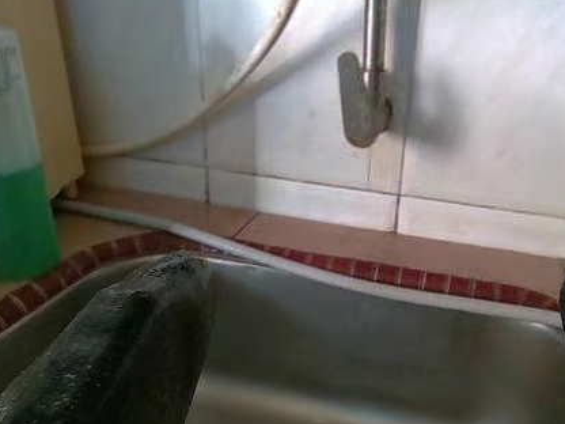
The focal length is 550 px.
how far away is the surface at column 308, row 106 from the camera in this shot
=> Roughly 489 mm.
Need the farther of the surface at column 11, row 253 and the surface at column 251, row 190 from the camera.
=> The surface at column 251, row 190 is farther.
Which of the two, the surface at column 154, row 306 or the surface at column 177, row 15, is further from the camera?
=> The surface at column 177, row 15.
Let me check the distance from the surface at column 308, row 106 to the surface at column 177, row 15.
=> Around 142 mm.
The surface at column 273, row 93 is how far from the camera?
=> Its depth is about 495 mm.
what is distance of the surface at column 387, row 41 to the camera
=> I'd say 439 mm.
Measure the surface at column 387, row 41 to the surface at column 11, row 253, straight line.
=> Approximately 328 mm.
